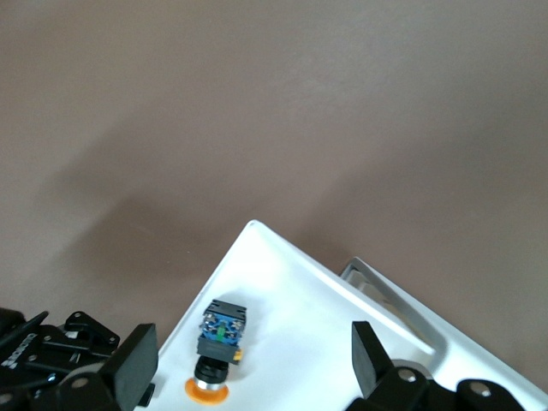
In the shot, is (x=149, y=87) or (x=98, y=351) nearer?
(x=98, y=351)

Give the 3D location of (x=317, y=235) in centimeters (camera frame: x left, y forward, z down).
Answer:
(-6.3, 50.8, 4.3)

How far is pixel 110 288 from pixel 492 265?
600mm

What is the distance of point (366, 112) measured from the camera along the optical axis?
48.9cm

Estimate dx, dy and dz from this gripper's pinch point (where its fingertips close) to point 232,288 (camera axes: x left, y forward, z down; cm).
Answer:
(2.7, 12.7, 1.2)

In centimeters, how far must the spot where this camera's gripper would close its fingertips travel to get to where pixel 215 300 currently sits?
13.3

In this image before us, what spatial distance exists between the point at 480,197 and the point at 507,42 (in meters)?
0.228

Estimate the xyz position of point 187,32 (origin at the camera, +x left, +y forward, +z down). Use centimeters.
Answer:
(12.9, 47.8, -25.3)

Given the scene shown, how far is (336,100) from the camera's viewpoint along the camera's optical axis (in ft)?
1.600

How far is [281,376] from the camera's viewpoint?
0.977 ft

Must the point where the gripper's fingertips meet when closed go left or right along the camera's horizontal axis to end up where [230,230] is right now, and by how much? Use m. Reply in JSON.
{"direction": "left", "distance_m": 0.058}

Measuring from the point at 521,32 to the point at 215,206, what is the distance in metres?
0.516

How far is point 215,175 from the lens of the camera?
499 mm

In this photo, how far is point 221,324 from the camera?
267 millimetres

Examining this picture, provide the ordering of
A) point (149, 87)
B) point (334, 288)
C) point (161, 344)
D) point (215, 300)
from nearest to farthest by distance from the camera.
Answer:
point (334, 288)
point (215, 300)
point (149, 87)
point (161, 344)

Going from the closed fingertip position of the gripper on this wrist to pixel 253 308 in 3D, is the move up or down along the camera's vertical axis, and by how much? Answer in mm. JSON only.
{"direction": "down", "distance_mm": 30}

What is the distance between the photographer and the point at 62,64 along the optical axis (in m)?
0.483

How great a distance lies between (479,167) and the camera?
49.7 cm

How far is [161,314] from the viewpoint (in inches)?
20.52

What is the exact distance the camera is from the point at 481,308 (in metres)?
0.521

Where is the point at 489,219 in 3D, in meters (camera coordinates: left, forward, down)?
(-0.328, 0.506, 0.020)

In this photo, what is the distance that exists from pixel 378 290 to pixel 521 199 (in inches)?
12.05

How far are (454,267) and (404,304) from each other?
25.2cm

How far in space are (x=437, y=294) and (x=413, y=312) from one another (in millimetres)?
264

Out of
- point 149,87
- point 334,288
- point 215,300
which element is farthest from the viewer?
point 149,87

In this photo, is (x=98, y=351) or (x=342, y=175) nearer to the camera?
(x=98, y=351)

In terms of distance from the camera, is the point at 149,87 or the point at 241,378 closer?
the point at 241,378
